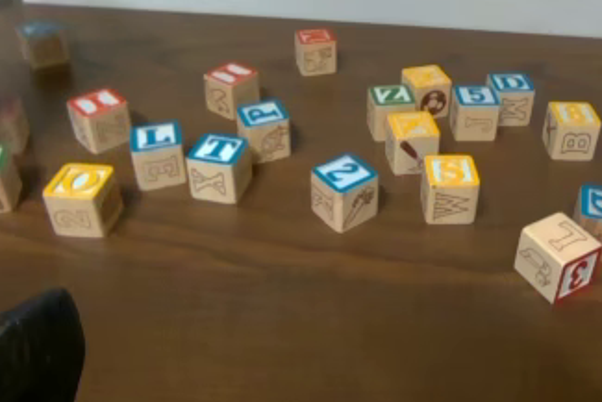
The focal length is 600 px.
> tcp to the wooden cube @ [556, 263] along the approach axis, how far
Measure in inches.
6.8 inches
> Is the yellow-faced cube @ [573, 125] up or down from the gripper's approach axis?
Down
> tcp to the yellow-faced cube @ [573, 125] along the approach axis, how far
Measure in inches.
11.7 inches
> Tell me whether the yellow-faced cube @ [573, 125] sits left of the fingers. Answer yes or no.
No
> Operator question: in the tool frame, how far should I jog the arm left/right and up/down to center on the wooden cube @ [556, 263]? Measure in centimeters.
Right 8.7 centimeters / down 11.8 centimeters
